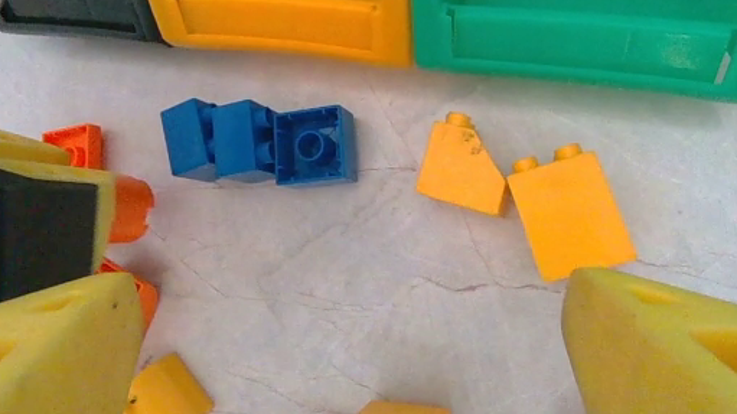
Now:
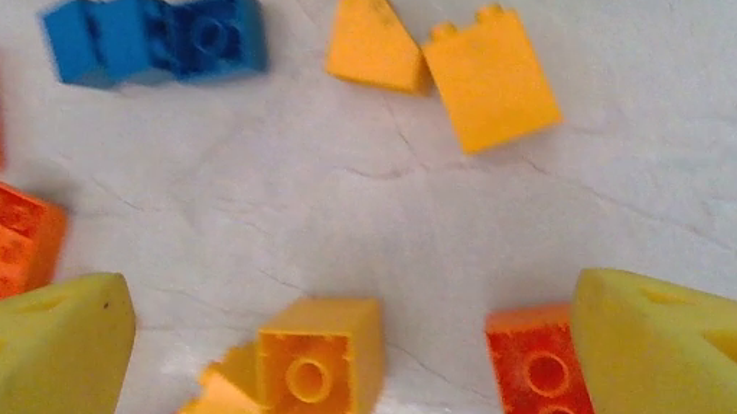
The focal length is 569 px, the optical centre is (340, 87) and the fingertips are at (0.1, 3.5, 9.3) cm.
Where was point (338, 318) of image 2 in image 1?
out of view
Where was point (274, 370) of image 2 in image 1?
out of view
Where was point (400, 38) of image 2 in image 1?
[486, 166]
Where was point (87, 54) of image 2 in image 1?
[199, 151]
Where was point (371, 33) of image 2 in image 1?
[460, 160]
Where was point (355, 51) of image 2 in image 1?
[445, 174]
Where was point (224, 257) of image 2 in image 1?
[302, 351]
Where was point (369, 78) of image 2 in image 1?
[457, 201]
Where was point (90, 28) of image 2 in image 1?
[203, 128]
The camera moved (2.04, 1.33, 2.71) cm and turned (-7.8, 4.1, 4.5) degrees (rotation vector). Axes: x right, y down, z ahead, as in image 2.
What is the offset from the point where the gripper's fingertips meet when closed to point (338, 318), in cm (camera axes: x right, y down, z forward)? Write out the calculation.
In image 1: out of view, so can't triangulate
Depth by eye ≈ 18.5 cm
Right of the camera = (x - centre x) * depth / focal length = (338 - 340) * 18.5 / 569 = -0.1 cm
Down from the camera = (y - centre y) * depth / focal length = (318 - 87) * 18.5 / 569 = 7.5 cm
From the fingertips = (right, down, depth) - fingertips = (-0.1, 7.5, 18.5) - (0.1, 3.5, 9.3) = (-0.2, 4.0, 9.2) cm
Between the fingers? no
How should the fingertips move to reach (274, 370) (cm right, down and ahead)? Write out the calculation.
In image 1: out of view, so can't triangulate
Depth by eye ≈ 17.9 cm
Right of the camera = (x - centre x) * depth / focal length = (274 - 340) * 17.9 / 569 = -2.1 cm
Down from the camera = (y - centre y) * depth / focal length = (370 - 87) * 17.9 / 569 = 8.9 cm
From the fingertips = (right, down, depth) - fingertips = (-2.1, 8.9, 17.9) - (0.1, 3.5, 9.3) = (-2.2, 5.4, 8.6) cm
Between the fingers? no
